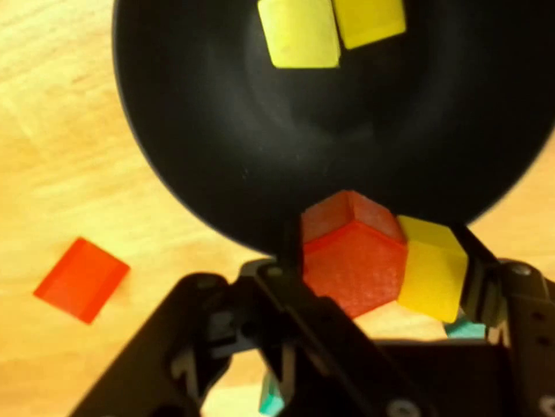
The black bowl at <333, 134> appears at a camera distance of 23 cm.
The front-to-back separation from pixel <263, 341> back to pixel <417, 116> is 9 cm.
From where the picture was taken, pixel <133, 270> is about 31 cm away.
Pixel <148, 62> has a depth from the camera of 18 cm.
From where the picture was taken, pixel <250, 344> is about 12 cm away.
Out of pixel <467, 19> and pixel <292, 113>, the one further from the camera is pixel <292, 113>.
